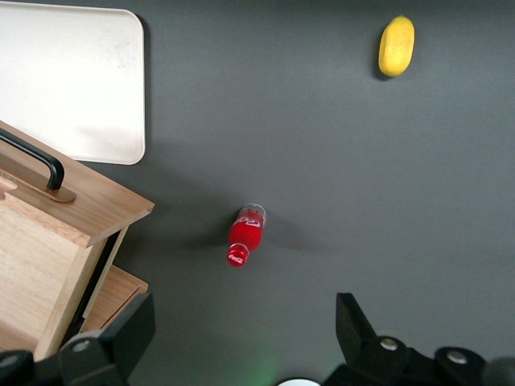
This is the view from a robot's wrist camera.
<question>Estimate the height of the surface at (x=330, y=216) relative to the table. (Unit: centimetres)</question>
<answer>0.0</answer>
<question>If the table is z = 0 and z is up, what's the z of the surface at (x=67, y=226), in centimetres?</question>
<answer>31.5</answer>
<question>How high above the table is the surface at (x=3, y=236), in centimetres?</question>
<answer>20.5</answer>
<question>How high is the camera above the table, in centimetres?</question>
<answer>58.7</answer>
